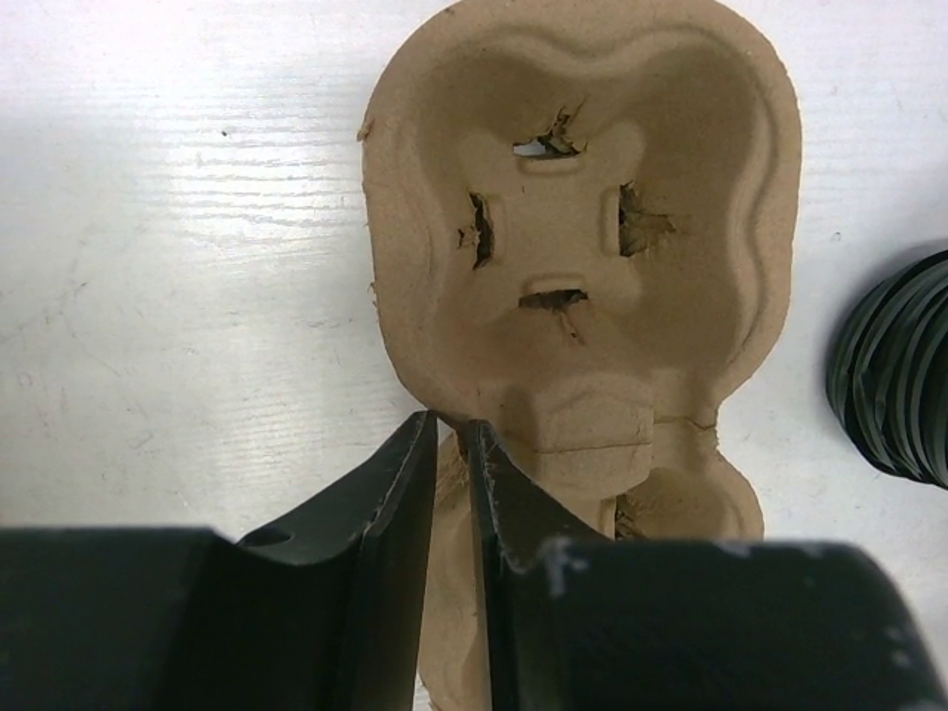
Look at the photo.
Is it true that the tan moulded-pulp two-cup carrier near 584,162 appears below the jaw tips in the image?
No.

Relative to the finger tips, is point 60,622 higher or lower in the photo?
Lower.

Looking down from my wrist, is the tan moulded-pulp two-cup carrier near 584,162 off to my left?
No.

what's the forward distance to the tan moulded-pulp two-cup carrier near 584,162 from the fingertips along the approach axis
Approx. 6.8 centimetres.

